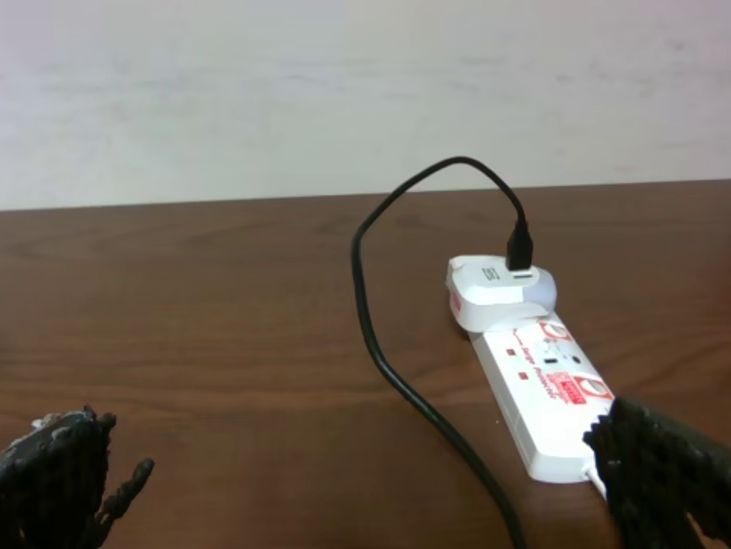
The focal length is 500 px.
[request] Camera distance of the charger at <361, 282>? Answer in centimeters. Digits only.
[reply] 44.4
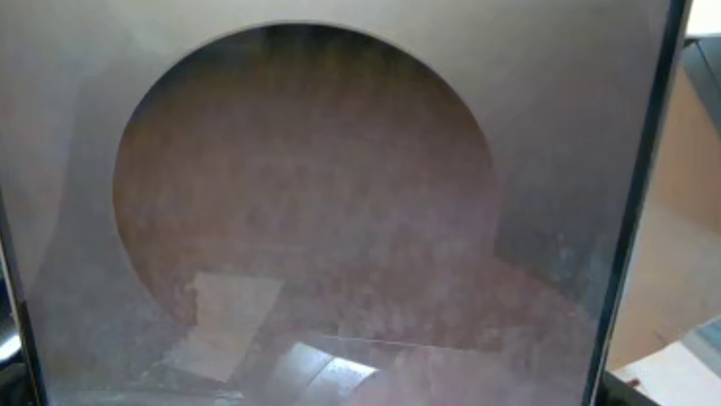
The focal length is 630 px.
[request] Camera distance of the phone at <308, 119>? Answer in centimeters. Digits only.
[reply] 7.3
